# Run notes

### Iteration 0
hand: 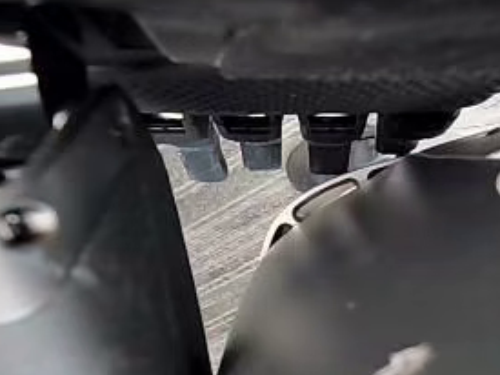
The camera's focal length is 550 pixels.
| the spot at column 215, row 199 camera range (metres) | 0.693 |
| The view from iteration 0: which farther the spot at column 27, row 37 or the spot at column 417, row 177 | spot at column 417, row 177 |
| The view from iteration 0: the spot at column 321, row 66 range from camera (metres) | 0.064 |

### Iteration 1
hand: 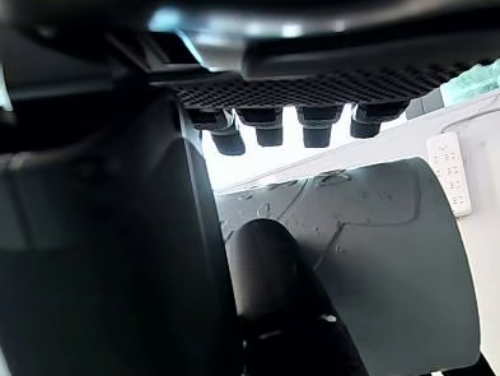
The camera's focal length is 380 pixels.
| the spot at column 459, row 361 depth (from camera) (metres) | 0.118 |
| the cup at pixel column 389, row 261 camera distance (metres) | 0.105 |

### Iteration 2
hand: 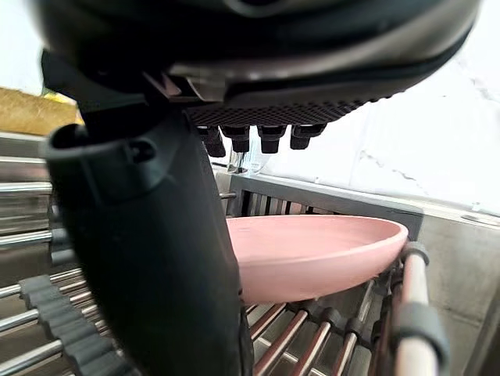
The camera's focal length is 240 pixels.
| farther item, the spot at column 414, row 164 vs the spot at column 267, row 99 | spot at column 414, row 164 |
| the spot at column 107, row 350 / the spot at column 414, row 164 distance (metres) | 0.387 |
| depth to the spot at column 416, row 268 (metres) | 0.097 |
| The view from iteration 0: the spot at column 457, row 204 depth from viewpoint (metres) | 0.099 |
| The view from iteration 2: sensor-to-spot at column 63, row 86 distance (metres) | 0.047 |

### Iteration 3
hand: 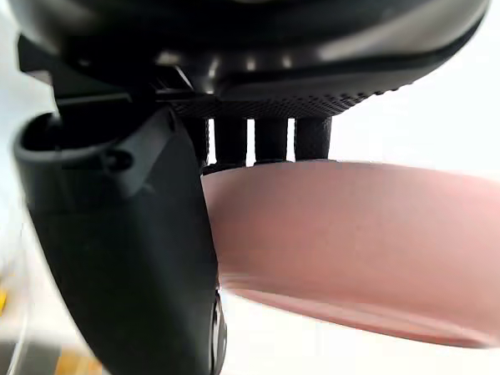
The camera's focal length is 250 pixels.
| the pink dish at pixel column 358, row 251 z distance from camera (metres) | 0.068 |
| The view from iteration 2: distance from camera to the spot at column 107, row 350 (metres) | 0.100 |
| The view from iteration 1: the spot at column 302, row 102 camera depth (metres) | 0.091 |

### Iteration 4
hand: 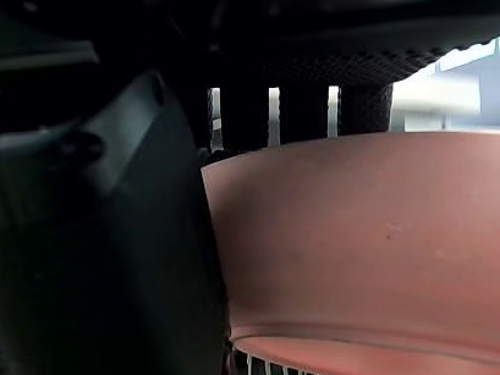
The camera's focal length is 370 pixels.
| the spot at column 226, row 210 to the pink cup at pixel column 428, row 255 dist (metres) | 0.039 |
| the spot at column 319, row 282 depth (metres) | 0.068 |

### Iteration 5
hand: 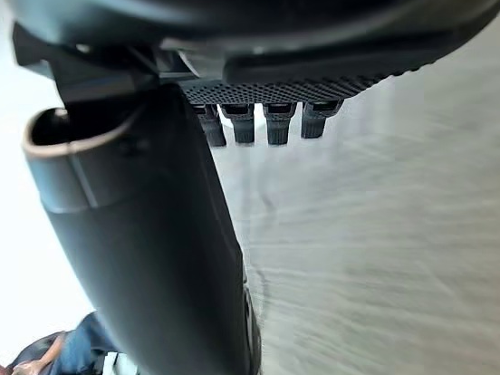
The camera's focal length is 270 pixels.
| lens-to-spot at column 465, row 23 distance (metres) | 0.050 |
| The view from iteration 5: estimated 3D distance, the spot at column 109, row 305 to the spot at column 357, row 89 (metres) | 0.083 |
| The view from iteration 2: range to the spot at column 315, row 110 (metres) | 0.074 |
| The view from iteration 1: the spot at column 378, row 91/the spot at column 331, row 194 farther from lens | spot at column 331, row 194 |
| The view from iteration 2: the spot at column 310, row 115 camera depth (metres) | 0.078 |
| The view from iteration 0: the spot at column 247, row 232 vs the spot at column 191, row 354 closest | spot at column 191, row 354 |
